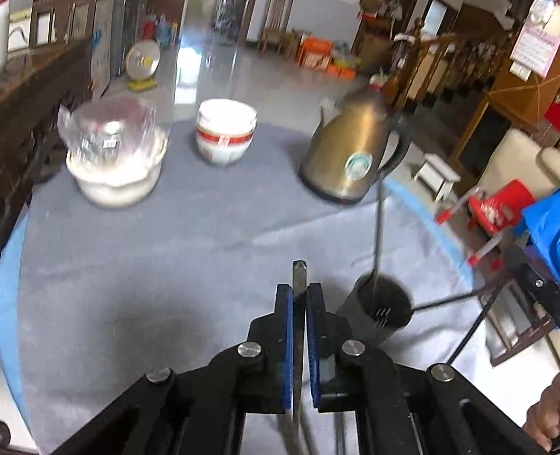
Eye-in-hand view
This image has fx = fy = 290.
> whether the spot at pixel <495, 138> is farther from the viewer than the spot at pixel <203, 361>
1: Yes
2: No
1: Yes
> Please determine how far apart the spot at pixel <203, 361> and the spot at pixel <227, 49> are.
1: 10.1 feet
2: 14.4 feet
2: 14.4 feet
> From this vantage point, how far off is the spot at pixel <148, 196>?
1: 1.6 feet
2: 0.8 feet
1: 1.6 feet
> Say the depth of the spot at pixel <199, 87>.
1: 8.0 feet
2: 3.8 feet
1: 8.0 feet
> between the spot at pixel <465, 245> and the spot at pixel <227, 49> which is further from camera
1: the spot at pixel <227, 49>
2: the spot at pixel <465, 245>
1: the spot at pixel <227, 49>
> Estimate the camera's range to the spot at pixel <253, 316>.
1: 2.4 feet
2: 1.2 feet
2: 1.2 feet
